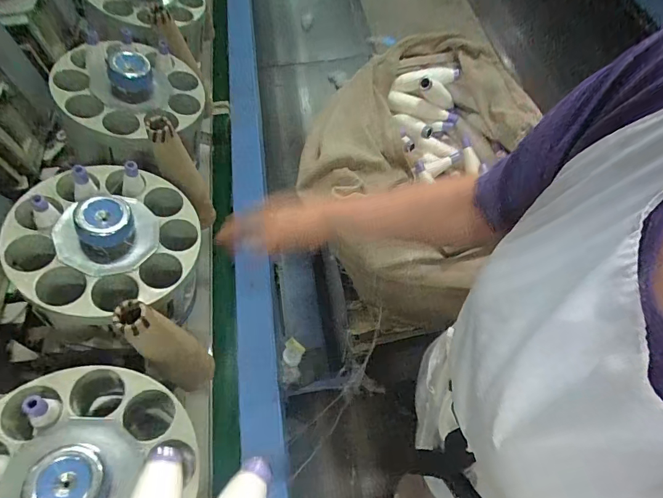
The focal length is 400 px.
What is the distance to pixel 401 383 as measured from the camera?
3.824 ft

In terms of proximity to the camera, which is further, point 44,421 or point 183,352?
point 183,352

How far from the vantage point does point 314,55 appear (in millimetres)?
1687

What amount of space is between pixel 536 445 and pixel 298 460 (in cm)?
97.2

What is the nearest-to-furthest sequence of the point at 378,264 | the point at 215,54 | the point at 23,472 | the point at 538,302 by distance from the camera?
the point at 538,302
the point at 23,472
the point at 378,264
the point at 215,54

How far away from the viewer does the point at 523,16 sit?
2.467 feet

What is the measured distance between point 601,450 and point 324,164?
1.864 feet

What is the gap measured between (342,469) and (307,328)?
0.39m

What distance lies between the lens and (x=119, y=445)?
450 mm

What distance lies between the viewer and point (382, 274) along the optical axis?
2.144ft

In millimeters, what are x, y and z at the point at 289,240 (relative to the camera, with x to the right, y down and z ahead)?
(-52, -11, 498)

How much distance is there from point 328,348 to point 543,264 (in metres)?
0.95

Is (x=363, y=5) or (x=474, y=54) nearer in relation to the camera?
(x=474, y=54)

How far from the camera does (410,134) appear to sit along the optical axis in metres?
0.78

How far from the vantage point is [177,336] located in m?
0.55

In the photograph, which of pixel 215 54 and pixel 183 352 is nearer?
pixel 183 352

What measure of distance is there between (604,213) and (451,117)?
645 millimetres

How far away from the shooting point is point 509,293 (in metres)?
0.28

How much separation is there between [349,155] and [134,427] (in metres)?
0.55

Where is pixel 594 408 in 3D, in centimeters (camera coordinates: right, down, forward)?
(13.0, 7.9, 19.9)

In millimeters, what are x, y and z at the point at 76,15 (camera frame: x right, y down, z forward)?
(-612, -560, 972)

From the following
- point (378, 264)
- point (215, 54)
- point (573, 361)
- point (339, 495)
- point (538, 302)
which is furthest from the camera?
point (215, 54)

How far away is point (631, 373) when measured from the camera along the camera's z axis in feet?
0.62
